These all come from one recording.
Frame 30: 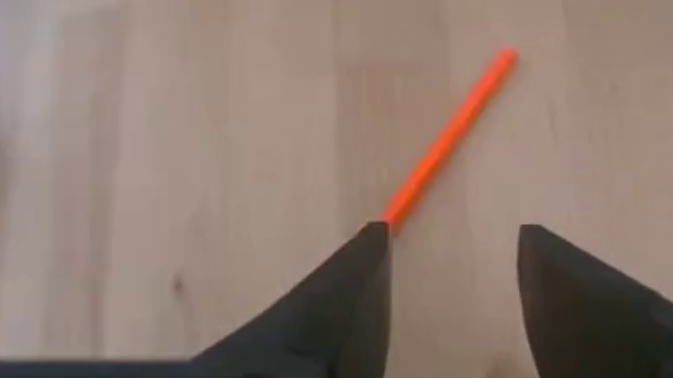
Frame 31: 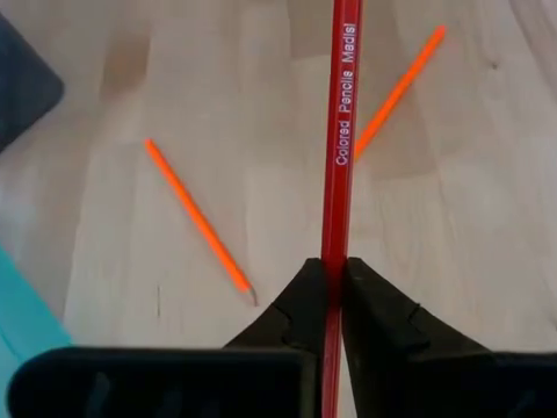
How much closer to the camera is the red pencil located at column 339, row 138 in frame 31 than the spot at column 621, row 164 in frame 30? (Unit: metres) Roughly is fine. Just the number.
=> 0.09
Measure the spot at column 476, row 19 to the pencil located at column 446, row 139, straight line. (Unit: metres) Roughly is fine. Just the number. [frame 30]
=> 0.06
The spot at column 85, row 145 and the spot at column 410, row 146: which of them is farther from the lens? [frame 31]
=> spot at column 85, row 145
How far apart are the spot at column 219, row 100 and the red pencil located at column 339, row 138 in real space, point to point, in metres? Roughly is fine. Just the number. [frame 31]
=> 0.26
